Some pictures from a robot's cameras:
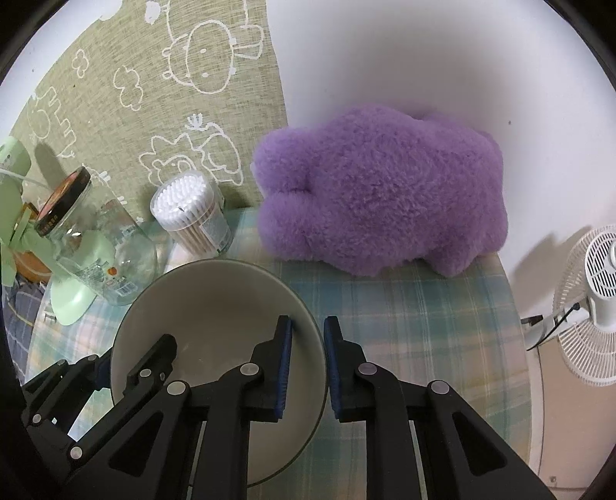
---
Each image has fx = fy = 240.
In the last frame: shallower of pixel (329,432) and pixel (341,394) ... Pixel (341,394).
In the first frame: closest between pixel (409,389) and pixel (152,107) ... Pixel (409,389).
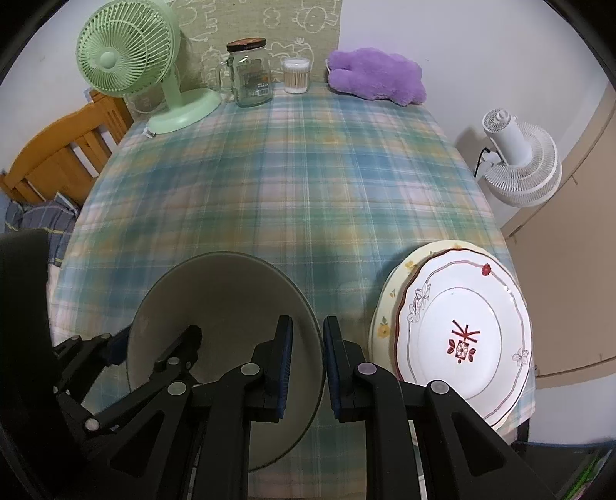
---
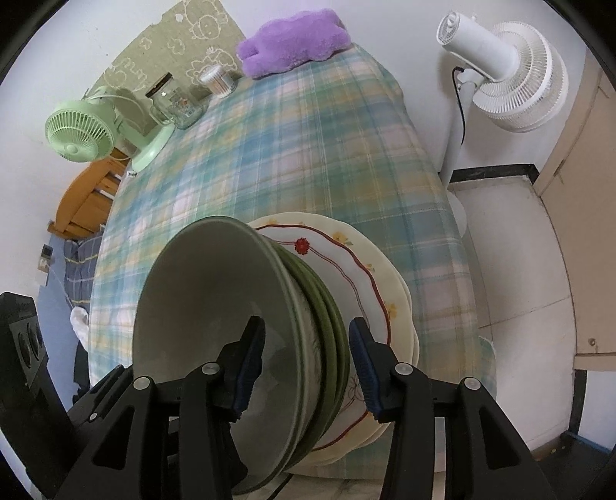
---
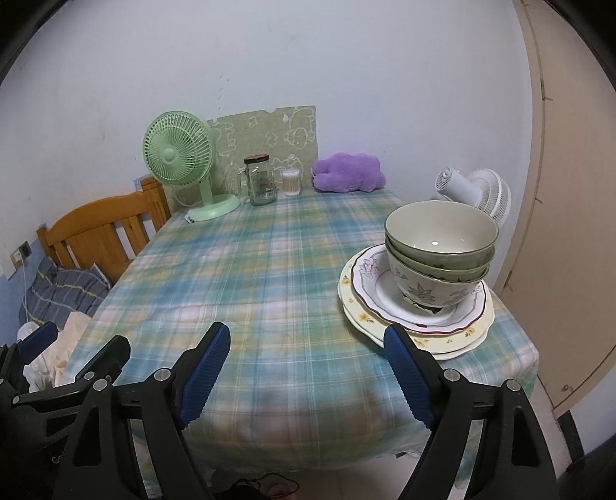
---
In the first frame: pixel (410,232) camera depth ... 14.7 cm.
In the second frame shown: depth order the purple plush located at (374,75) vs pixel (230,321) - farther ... The purple plush located at (374,75).
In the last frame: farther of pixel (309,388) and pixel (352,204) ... Pixel (352,204).
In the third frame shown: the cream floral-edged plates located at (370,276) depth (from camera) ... 14.7 cm.
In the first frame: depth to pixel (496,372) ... 12.8 cm.
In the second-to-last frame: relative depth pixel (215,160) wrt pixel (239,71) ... -8.7 cm.
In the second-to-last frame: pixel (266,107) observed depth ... 32.9 cm.
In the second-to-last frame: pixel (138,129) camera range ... 42.5 cm.
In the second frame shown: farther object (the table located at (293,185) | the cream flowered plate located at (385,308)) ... The table.
